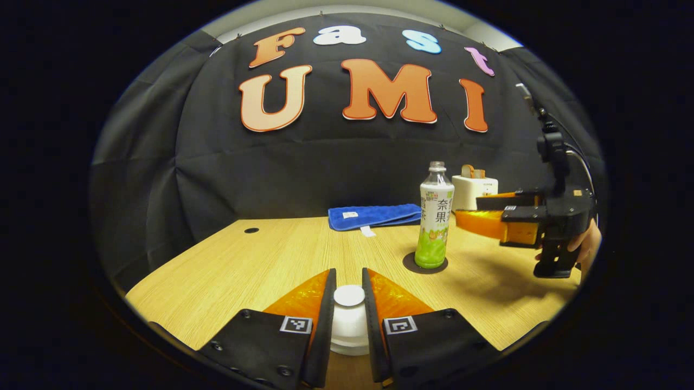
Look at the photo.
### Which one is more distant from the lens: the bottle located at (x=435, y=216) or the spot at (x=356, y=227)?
spot at (x=356, y=227)

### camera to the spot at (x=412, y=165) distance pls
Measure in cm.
60.2

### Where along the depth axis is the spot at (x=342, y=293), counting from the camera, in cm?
10.6

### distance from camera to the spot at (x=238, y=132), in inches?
21.0

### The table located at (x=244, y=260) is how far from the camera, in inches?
13.1

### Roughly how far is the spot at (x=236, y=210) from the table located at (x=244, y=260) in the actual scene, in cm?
38.8

